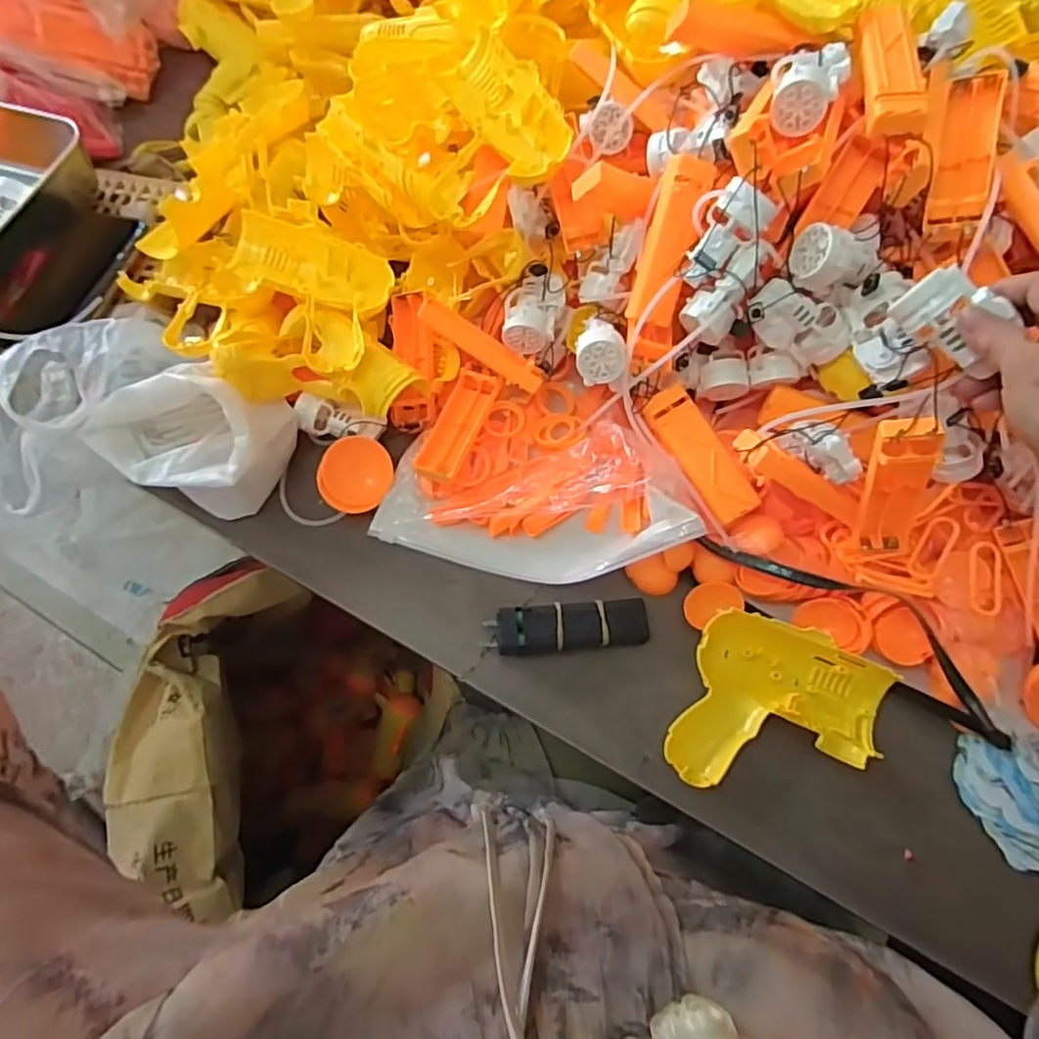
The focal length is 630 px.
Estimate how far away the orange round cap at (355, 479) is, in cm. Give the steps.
Opposite edges: (354, 435), (354, 515)
True span ≈ 6.5 cm
Span in the image = 515 − 435 = 80 px
Depth = focal length × true span / span in the image = 630 × 6.5 / 80 = 51.2 cm
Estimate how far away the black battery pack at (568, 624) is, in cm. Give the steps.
Opposite edges: (490, 635), (648, 620)
True span ≈ 11.7 cm
Span in the image = √((648 − 490)² + (635 − 620)²) = 159 px
Depth = focal length × true span / span in the image = 630 × 11.7 / 159 = 46.4 cm
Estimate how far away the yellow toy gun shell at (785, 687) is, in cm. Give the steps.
Opposite edges: (663, 755), (881, 755)
True span ≈ 14.9 cm
Span in the image = 881 − 663 = 218 px
Depth = focal length × true span / span in the image = 630 × 14.9 / 218 = 43.1 cm
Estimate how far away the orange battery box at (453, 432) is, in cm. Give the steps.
Opposite edges: (485, 373), (428, 480)
True span ≈ 9.8 cm
Span in the image = √((485 − 428)² + (480 − 373)²) = 121 px
Depth = focal length × true span / span in the image = 630 × 9.8 / 121 = 51.0 cm
